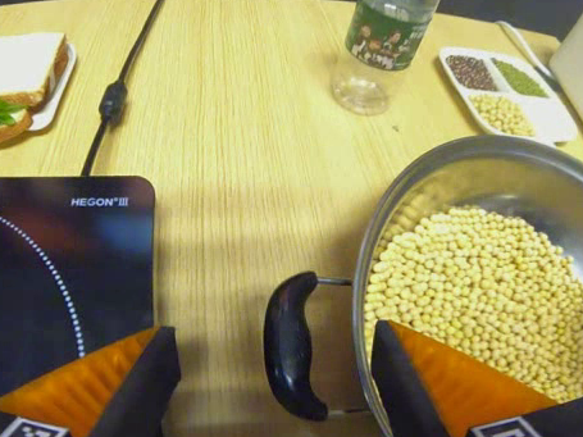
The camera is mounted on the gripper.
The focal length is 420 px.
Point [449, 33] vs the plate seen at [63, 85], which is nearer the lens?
The plate seen at [63, 85]
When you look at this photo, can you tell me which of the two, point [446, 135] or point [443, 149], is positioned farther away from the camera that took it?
Point [446, 135]
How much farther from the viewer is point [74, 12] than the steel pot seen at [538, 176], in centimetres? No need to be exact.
13 centimetres
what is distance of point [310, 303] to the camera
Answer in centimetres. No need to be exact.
26 centimetres
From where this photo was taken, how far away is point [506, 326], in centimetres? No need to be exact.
25 centimetres
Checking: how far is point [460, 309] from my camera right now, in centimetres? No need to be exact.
26 centimetres
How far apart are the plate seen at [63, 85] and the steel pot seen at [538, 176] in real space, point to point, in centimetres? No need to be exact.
42 centimetres
